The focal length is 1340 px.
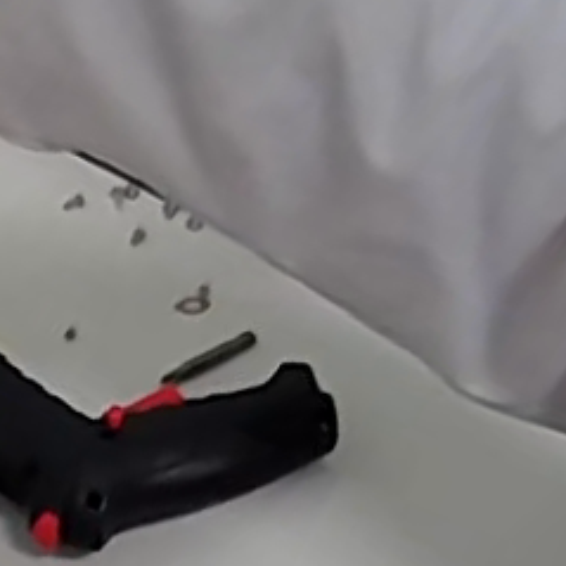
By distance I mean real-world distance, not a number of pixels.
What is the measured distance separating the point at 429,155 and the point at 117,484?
198mm

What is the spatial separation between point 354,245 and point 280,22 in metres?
0.07

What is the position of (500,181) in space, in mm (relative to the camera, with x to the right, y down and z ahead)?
(53, -25, 337)

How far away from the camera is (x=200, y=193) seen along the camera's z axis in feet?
1.16

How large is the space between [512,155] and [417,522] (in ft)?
0.71

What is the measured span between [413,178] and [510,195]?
25mm

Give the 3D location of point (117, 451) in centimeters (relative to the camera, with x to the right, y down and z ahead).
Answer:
(-6.0, 6.1, 48.5)

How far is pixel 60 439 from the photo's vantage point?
48.4cm

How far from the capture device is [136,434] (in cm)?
49.6

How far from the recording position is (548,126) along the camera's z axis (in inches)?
12.97

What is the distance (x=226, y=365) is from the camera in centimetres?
56.3

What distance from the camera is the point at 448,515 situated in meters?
0.52

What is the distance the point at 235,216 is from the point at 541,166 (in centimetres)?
7.9

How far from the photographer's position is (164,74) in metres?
0.32

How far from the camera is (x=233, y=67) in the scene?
1.045 feet

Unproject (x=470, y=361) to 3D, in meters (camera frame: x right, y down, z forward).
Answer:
(0.051, 0.021, 0.380)

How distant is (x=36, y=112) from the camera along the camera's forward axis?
33.7 cm

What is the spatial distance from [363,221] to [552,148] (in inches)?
1.93
